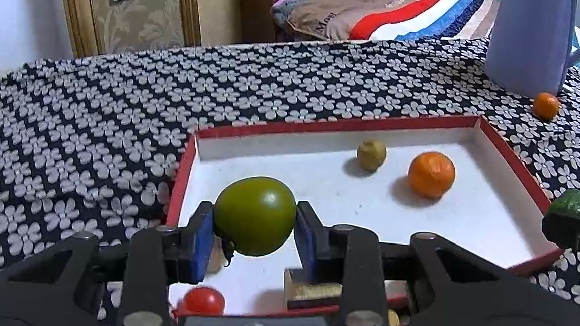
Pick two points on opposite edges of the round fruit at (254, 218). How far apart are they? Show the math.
Real size ≈ 3.2 cm
Opposite edges: (246, 177), (262, 255)
Apparent size = √((262 - 246)² + (255 - 177)²) = 80 px
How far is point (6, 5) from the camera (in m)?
0.789
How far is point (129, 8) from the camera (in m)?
0.974
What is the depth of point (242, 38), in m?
1.380
